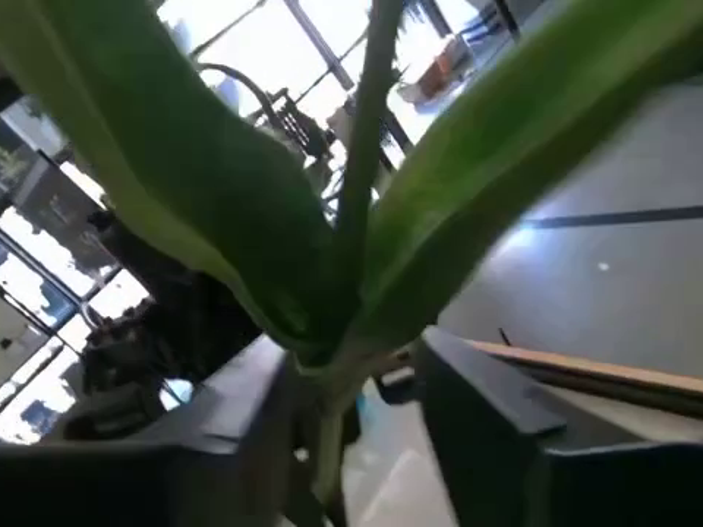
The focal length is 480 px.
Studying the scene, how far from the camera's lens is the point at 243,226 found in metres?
0.087

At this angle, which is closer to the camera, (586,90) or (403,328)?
(586,90)

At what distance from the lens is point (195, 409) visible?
0.213ft

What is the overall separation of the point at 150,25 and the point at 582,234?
2.286 metres

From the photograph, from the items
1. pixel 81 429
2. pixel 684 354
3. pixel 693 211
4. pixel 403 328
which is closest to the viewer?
pixel 403 328

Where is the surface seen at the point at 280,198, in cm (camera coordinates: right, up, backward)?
(-1.3, 1.2, -8.7)

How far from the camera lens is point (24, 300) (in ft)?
9.387

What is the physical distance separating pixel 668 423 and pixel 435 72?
437.6 centimetres

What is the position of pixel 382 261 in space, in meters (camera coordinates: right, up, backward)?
(0.006, 0.000, -0.091)

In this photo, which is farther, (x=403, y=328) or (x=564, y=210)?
(x=564, y=210)

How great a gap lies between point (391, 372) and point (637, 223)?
2052 mm

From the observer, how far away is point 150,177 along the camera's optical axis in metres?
0.079

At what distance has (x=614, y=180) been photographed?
7.427 ft

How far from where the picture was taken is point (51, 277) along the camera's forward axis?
299.9cm

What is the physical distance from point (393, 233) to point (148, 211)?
4.6cm

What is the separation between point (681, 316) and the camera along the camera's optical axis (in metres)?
1.547

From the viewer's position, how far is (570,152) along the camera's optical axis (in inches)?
3.08

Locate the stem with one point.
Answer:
[327,417]
